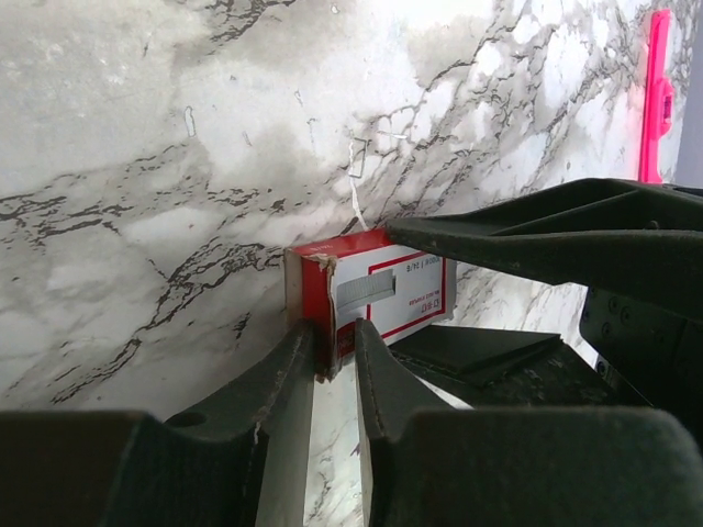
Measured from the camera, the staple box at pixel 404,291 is 6.5 inches away.
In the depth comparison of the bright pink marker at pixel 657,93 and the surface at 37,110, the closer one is the surface at 37,110.
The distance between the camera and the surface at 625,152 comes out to 15.6 inches.
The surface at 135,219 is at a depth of 4.3 inches.
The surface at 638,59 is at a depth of 14.8 inches.
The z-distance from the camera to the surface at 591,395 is 5.7 inches.
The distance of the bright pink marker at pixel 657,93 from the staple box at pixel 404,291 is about 14.9 inches.
